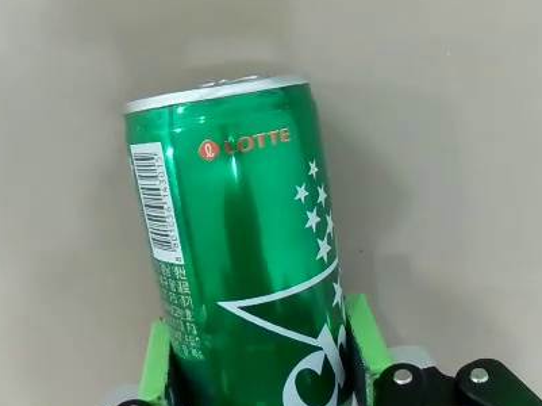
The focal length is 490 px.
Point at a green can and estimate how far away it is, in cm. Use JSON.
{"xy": [229, 167], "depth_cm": 11.2}
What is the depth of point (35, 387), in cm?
17.1
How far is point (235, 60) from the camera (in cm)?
15.5
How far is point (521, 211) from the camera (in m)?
0.17
